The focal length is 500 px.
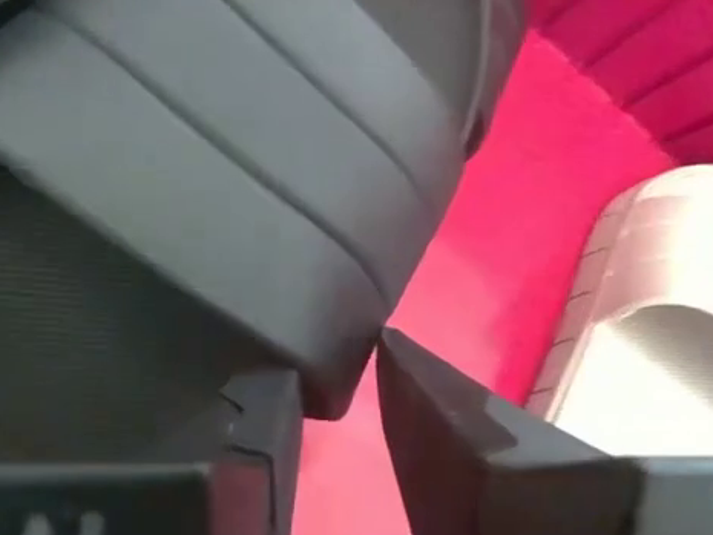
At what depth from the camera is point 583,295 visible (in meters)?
0.231

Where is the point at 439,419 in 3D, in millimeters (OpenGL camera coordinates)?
(11, -22, -73)

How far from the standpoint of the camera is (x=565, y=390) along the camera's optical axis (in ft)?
0.662

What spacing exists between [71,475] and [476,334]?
0.641ft

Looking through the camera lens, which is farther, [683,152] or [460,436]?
[683,152]

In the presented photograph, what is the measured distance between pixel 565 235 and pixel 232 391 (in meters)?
0.211

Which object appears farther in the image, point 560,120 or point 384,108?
point 560,120

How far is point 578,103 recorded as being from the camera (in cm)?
27.1

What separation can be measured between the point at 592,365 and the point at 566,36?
6.74 inches

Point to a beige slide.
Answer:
(672, 302)

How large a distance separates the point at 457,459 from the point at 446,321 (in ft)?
0.477

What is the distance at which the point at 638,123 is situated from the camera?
0.934 ft

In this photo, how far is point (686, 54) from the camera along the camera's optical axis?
0.253m

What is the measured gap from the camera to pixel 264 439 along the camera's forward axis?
0.198 ft

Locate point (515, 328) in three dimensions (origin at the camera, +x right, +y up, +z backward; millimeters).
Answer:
(67, -26, -224)

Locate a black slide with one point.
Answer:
[198,178]

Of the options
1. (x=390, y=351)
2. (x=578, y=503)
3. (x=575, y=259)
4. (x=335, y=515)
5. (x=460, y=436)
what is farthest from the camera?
(x=575, y=259)

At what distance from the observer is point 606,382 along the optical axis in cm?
20.7

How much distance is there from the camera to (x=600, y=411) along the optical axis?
203mm
